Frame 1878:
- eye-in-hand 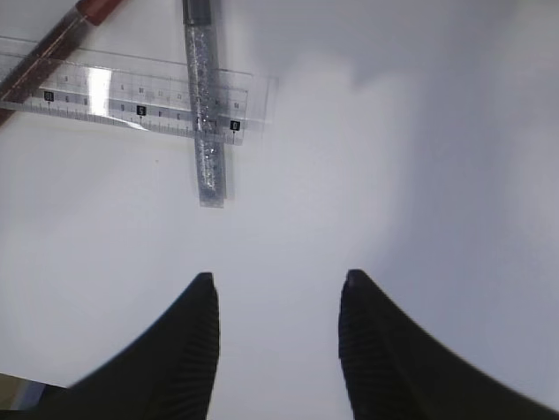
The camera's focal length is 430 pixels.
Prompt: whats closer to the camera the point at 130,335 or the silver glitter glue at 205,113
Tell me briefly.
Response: The silver glitter glue at 205,113 is closer to the camera.

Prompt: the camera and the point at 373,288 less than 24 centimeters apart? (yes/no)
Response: Yes

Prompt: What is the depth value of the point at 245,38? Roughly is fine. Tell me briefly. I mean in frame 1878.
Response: 22 centimeters from the camera.

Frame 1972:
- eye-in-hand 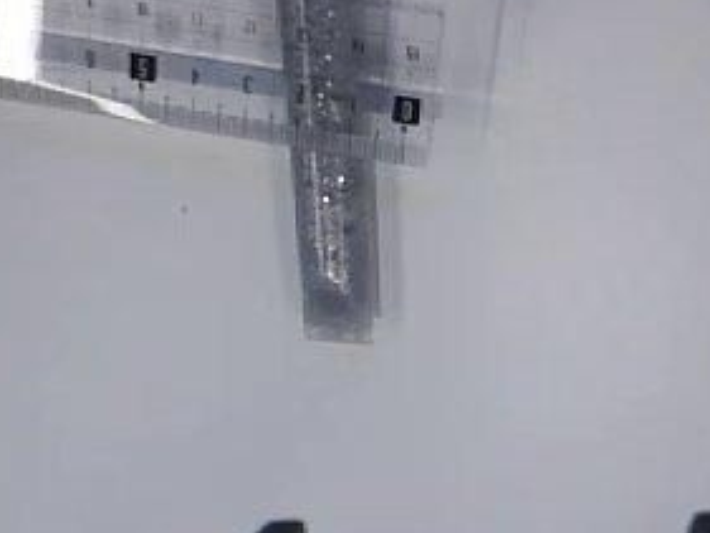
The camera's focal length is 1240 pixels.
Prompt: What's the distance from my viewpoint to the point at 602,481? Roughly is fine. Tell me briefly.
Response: Estimated at 26 centimeters.

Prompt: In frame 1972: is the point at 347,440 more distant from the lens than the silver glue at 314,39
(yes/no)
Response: Yes

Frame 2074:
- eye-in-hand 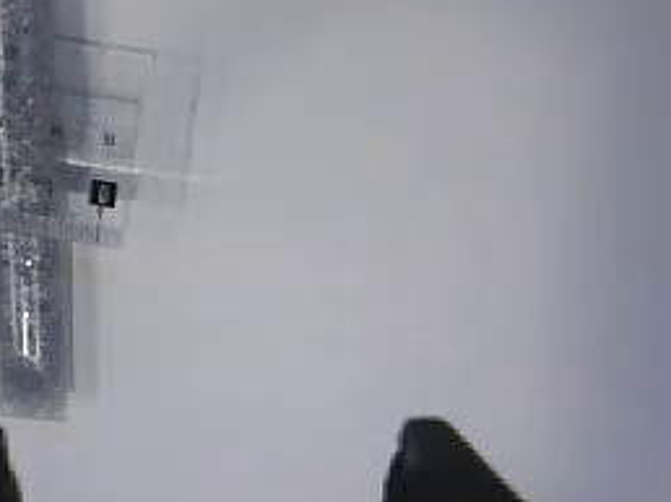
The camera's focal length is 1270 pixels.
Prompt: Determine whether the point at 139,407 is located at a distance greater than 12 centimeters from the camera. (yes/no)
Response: Yes

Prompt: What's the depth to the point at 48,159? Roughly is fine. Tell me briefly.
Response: Roughly 24 centimeters.

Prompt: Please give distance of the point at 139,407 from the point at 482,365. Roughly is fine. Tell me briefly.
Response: I get 7 centimeters.

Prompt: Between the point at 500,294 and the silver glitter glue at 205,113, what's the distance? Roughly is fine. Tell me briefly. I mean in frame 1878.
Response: Approximately 20 centimeters.

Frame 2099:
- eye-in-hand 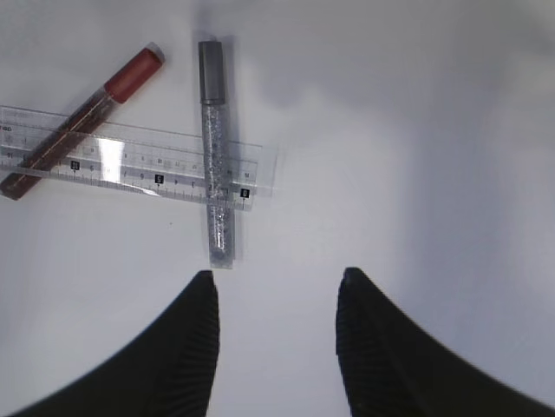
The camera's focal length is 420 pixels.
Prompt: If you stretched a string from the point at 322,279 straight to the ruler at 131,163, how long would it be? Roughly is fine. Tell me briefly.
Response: The distance is about 13 centimeters.

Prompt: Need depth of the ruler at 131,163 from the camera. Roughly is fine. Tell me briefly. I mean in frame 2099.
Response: 24 centimeters or so.

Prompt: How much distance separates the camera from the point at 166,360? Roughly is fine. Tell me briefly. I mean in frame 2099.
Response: The camera is 8 centimeters from the point at 166,360.

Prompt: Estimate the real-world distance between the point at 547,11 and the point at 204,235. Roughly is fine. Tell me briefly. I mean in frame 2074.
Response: Best guess: 8 centimeters.

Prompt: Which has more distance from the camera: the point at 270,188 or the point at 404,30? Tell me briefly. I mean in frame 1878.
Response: The point at 270,188, by depth.

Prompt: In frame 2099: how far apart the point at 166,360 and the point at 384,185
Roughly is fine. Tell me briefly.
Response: Roughly 19 centimeters in a straight line.

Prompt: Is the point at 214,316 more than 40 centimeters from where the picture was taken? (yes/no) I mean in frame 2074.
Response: No

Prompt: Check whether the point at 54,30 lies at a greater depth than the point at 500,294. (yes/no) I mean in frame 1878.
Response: No

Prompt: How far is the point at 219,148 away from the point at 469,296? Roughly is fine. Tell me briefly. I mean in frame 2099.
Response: Just about 17 centimeters.

